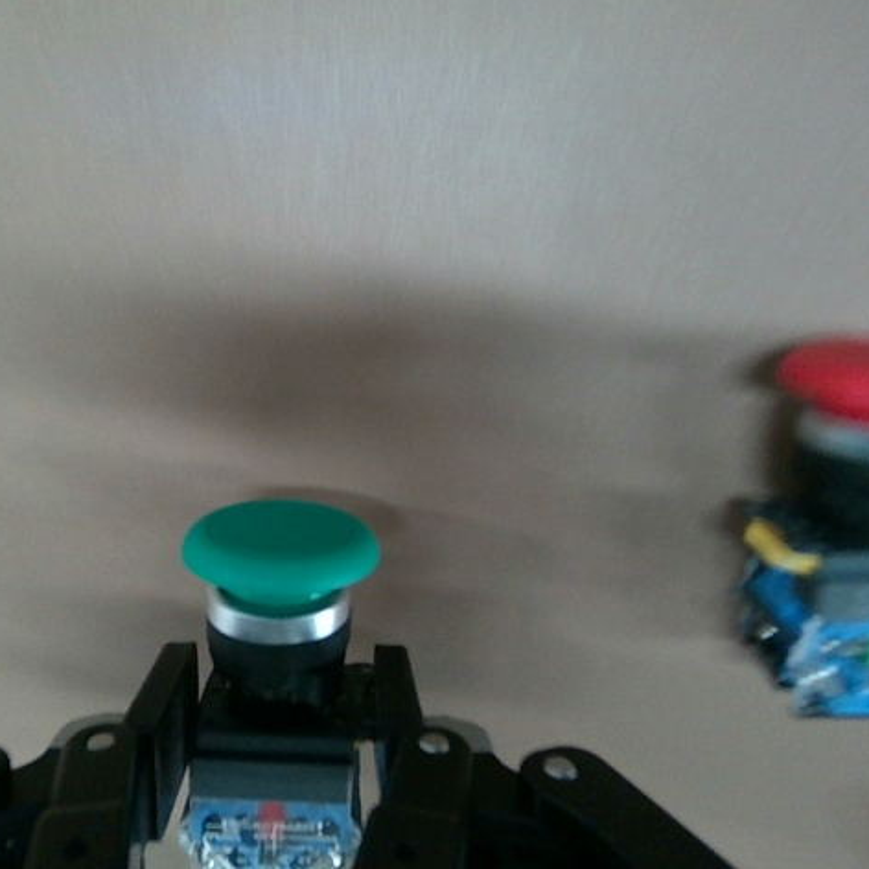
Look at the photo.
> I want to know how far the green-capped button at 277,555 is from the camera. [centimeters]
14.3 centimeters.
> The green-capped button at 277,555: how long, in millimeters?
About 40 millimeters.
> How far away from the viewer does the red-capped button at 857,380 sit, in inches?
Maybe 5.5 inches.
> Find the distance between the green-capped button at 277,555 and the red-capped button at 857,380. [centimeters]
Close to 12.0 centimeters.
